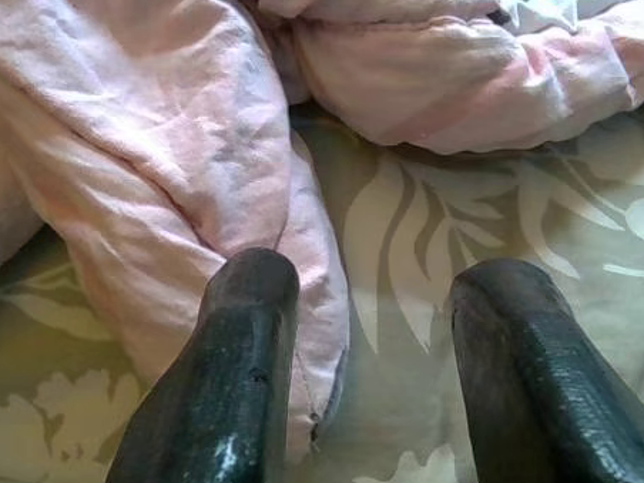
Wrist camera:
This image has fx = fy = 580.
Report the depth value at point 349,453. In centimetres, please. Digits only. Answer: 22.3
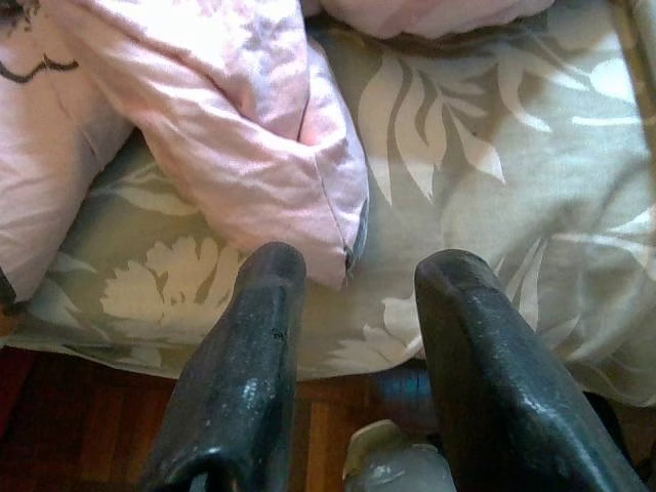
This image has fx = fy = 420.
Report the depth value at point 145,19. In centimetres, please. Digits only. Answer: 14.7
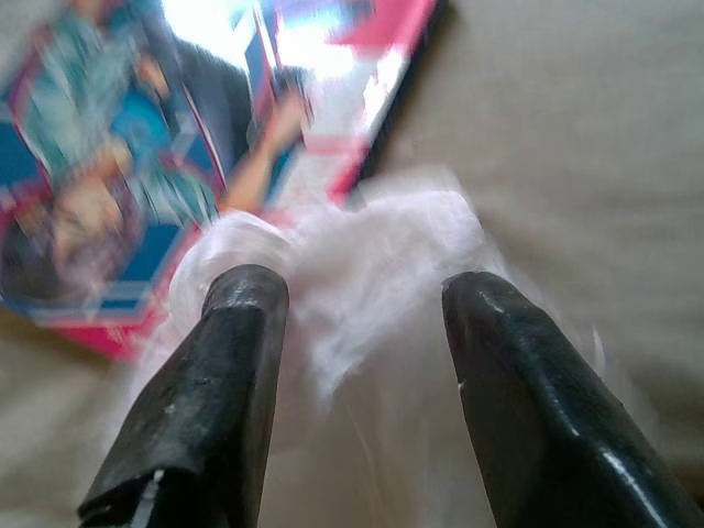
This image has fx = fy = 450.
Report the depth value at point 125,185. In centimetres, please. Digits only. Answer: 17.3
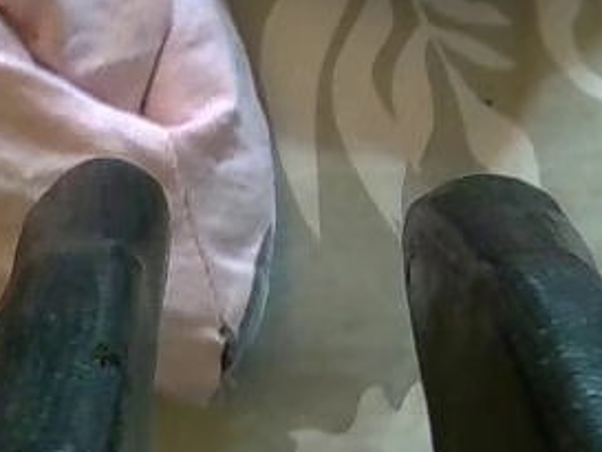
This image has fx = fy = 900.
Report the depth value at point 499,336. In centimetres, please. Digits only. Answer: 7.3
